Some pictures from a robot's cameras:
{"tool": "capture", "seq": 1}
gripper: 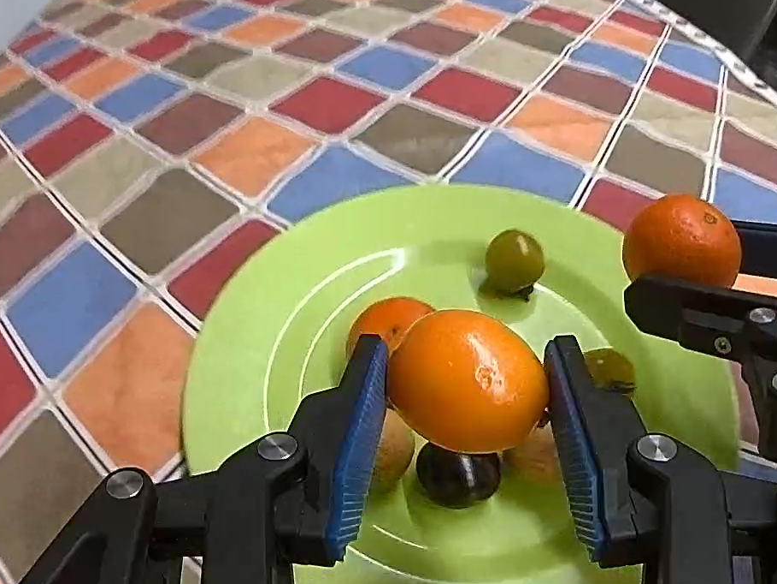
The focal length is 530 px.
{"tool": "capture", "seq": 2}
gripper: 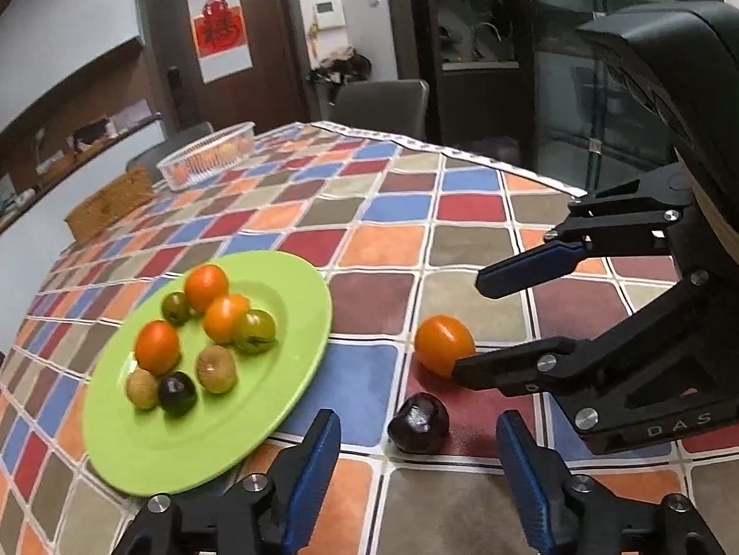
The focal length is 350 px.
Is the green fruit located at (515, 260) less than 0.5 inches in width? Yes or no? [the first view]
No.

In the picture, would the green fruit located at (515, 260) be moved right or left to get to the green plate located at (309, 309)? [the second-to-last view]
Left.

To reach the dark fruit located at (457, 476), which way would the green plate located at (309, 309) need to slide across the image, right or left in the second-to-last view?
Right.

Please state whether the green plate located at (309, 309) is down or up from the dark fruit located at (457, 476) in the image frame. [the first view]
Up.

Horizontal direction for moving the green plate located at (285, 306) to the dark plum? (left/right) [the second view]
Right.

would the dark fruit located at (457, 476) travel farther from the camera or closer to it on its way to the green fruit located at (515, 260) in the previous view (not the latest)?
Farther.

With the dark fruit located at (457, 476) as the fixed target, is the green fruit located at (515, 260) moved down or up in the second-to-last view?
Down.

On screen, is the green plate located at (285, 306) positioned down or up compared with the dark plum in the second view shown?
Up.

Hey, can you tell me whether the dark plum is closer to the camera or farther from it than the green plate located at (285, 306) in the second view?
Closer.

